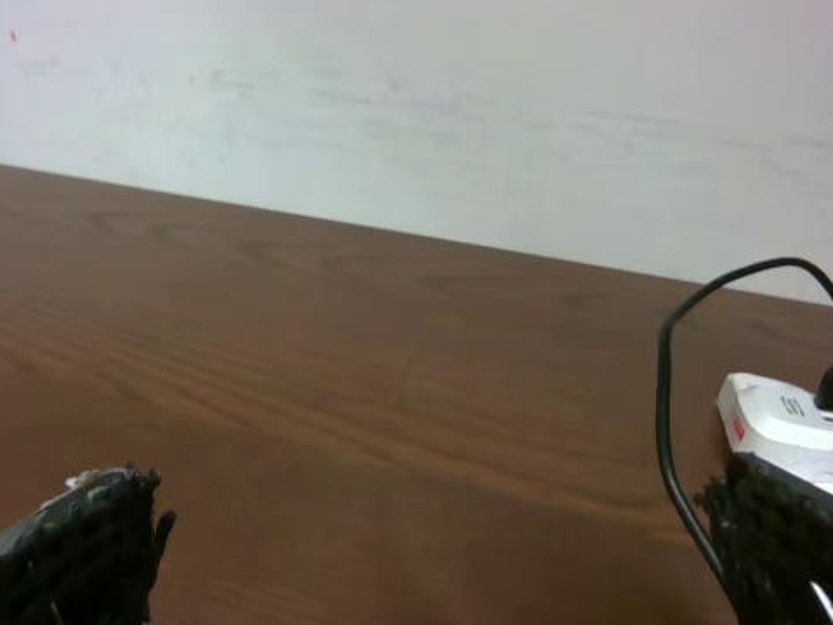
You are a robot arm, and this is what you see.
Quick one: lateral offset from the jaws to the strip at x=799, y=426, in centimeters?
Roughly 21.0 centimeters right.
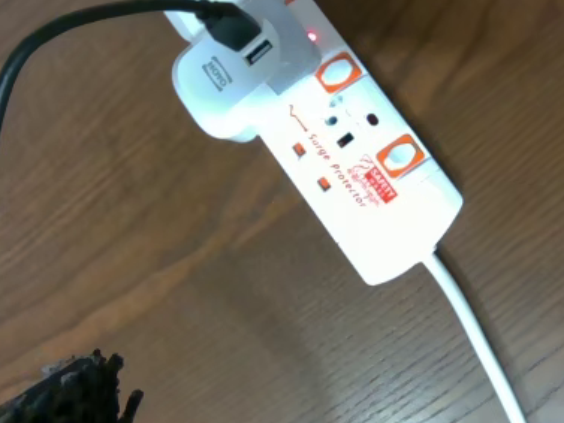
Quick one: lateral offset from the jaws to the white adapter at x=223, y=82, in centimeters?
Roughly 5.5 centimeters left.
